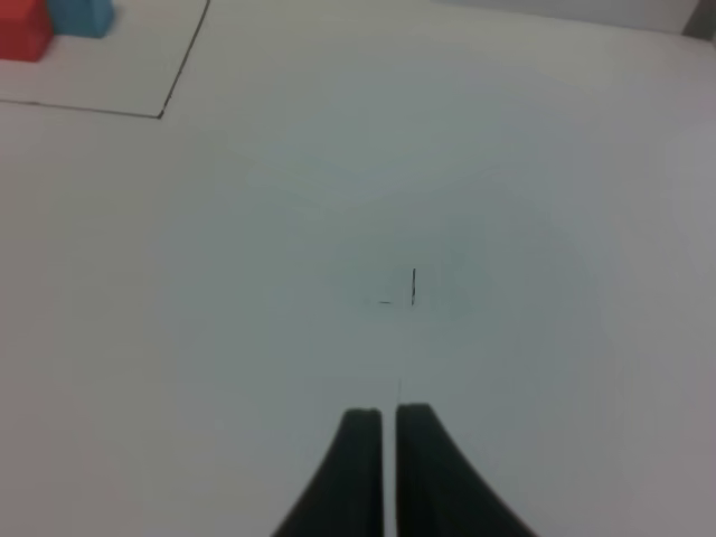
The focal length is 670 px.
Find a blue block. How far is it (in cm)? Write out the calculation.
Pixel: (75, 17)
Opposite edges: (52, 19), (112, 19)
Size in the image = 112 - 52 = 60 px
True size ≈ 4.7 cm
Distance = focal length · true size / size in the image = 670 · 4.7 / 60 = 52.5 cm
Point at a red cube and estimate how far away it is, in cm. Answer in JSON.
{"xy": [26, 25], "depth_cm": 51.2}
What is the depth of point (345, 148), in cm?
51.4
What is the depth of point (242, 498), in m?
0.34
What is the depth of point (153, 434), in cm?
36.0
